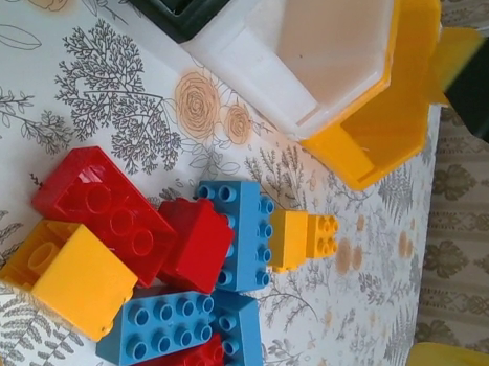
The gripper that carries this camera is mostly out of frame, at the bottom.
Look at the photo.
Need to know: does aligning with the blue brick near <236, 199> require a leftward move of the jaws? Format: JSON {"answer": false}
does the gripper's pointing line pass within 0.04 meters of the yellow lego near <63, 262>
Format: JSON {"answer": false}
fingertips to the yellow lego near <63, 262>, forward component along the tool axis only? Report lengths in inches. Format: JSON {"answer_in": 2.3}
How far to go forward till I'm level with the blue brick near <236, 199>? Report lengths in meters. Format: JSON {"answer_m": 0.143}
